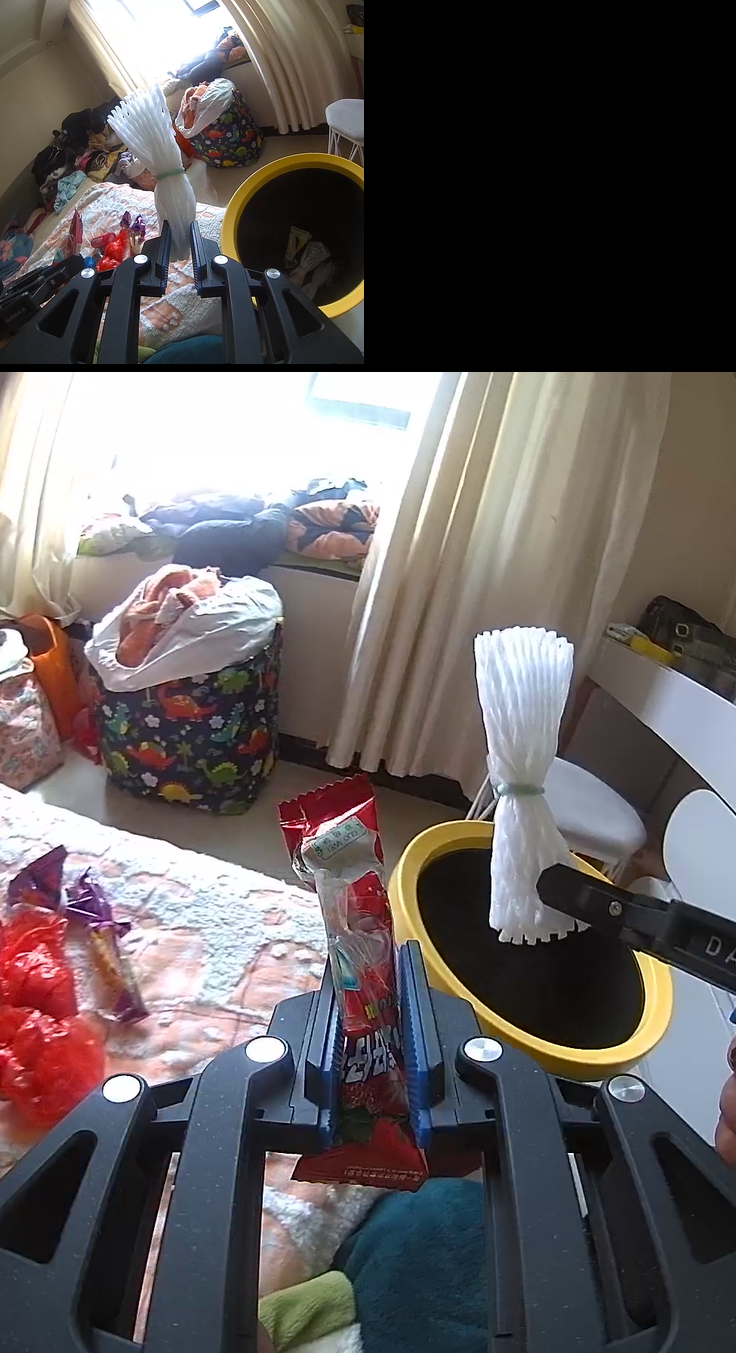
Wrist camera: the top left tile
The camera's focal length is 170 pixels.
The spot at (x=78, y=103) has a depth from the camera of 207.0 cm.
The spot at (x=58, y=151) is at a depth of 149.9 cm.
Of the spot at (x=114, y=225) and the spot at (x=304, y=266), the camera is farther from the spot at (x=114, y=225).
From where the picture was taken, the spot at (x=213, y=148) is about 115.2 cm away.
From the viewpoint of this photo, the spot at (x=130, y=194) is 55.8 cm away.
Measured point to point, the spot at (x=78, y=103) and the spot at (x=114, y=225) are 250.8 cm apart.
